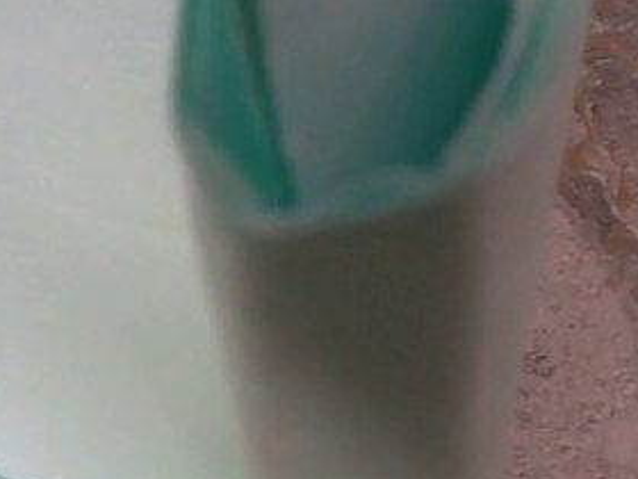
(1) What distance separates the point at (609, 101) from the camera?
1) 0.125 meters
2) 0.069 meters
3) 0.226 meters
Solution: 3
(2) Estimate depth: the point at (525, 361).
1) 0.106 meters
2) 0.054 meters
3) 0.209 meters
4) 0.412 meters
Solution: 3
(3) What's the camera depth reading for the point at (511, 423)?
1) 0.202 meters
2) 0.093 meters
Solution: 1
(4) Depth reading at the point at (563, 466)?
1) 0.314 meters
2) 0.485 meters
3) 0.749 meters
4) 0.203 meters
Solution: 4
(5) Range to the point at (545, 372)?
1) 0.308 meters
2) 0.208 meters
Solution: 2
